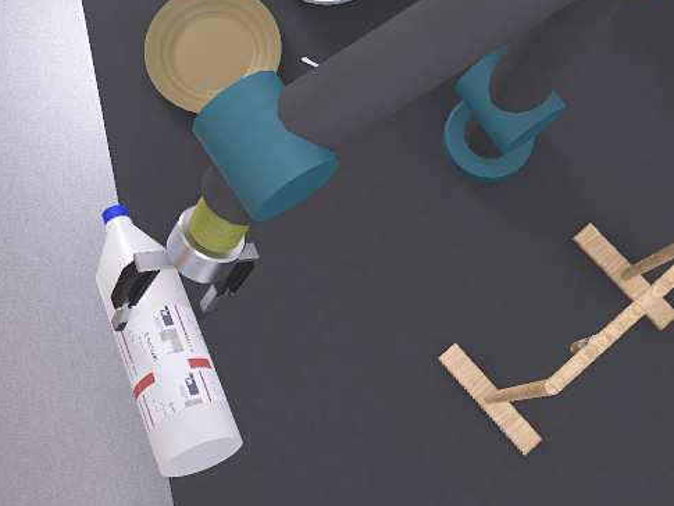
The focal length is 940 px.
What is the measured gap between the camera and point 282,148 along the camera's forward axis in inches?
30.30

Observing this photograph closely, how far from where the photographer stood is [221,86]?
1.289m

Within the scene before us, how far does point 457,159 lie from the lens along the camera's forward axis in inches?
48.89

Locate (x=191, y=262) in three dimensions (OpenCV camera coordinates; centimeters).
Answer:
(-13.8, 0.9, 88.7)

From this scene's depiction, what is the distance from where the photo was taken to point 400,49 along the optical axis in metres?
0.757

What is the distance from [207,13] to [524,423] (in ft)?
2.286

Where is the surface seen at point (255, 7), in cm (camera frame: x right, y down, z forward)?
(-11.4, -34.0, 129.6)

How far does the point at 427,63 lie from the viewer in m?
0.759

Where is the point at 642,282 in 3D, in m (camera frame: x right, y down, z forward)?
(0.394, 0.038, 1.237)

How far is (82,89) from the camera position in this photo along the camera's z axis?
6.765ft

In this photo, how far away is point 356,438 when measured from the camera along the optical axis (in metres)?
1.209

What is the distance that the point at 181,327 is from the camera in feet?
3.232

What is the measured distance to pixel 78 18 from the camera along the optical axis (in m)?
2.093
